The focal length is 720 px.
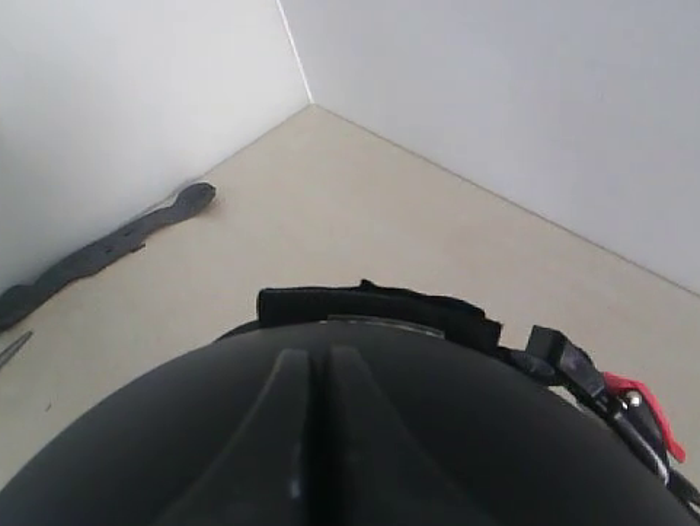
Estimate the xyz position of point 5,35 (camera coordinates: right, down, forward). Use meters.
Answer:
(-0.340, -0.224, 0.689)

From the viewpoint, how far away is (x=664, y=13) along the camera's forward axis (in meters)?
0.480

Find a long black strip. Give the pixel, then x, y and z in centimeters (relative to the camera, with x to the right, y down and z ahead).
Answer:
(102, 258), at (-28.6, -0.5, 82.5)

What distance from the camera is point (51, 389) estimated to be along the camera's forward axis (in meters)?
0.709

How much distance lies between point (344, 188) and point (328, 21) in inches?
7.55

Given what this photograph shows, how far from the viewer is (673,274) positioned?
629 mm

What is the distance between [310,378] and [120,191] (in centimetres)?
79.6

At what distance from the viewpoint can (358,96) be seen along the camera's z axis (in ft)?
2.786

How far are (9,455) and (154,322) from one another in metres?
0.176

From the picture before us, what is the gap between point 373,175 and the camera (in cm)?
84.1

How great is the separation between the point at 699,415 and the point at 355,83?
497 mm

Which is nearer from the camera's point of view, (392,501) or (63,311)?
(392,501)

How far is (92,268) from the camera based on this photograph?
32.23 inches

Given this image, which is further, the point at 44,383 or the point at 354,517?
the point at 44,383

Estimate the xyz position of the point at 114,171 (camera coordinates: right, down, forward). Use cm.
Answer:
(-27.7, -10.8, 83.0)

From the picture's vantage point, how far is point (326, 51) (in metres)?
0.842

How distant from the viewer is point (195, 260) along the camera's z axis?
0.801 m

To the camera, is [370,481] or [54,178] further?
[54,178]
